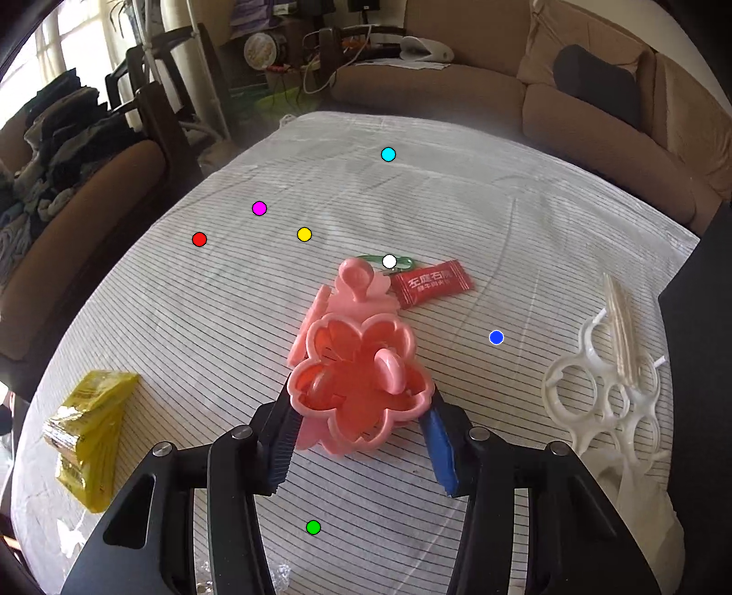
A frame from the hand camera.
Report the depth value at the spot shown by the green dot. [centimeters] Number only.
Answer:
9.6
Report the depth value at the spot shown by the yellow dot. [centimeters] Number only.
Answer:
20.3
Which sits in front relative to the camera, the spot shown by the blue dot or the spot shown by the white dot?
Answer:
spot shown by the blue dot
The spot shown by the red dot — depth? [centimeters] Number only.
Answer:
21.9
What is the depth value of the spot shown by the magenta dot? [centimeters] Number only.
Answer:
23.1
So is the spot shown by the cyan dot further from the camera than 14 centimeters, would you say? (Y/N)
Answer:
Y
